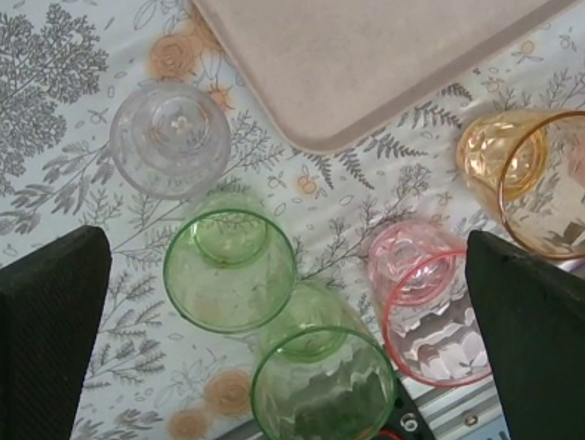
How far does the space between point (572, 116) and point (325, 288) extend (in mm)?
188

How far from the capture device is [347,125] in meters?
0.379

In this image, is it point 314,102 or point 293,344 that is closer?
point 314,102

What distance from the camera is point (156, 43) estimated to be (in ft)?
1.161

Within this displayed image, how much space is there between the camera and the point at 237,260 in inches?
15.70

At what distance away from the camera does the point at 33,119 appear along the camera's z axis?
0.360m

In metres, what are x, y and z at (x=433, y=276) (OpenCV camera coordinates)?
(0.097, 0.038, 0.408)

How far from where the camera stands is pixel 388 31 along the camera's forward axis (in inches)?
14.30

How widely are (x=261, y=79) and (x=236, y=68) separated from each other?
0.69 inches

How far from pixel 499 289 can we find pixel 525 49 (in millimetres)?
305

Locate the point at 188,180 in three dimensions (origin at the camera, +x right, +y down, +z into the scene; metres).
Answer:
(-0.063, -0.025, 0.351)

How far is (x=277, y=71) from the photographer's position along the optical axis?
36.4cm

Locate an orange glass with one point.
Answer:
[553, 182]

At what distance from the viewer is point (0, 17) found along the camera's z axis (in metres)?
0.339

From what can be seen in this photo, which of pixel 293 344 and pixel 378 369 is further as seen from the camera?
pixel 293 344

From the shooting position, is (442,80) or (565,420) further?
(442,80)

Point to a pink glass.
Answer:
(434, 307)

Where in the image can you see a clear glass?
(169,138)

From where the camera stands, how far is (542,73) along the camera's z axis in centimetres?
38.6
